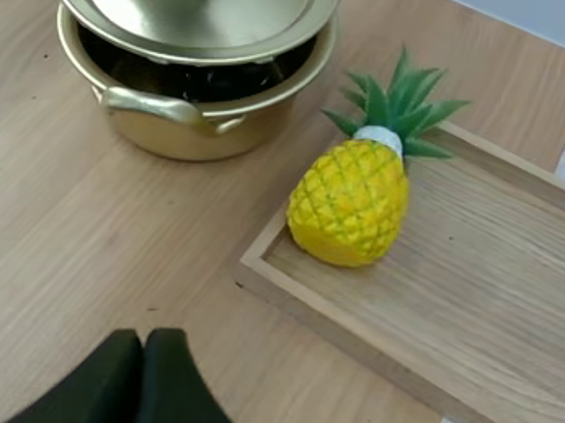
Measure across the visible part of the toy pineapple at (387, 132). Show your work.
True span: about 12.3 cm
Endpoints: (310, 251), (429, 68)
Span in pixels = sqrt((429 - 310)^2 + (251 - 68)^2) = 218 px
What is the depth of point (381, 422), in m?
0.313
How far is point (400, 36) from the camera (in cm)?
47.8
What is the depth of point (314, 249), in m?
0.335
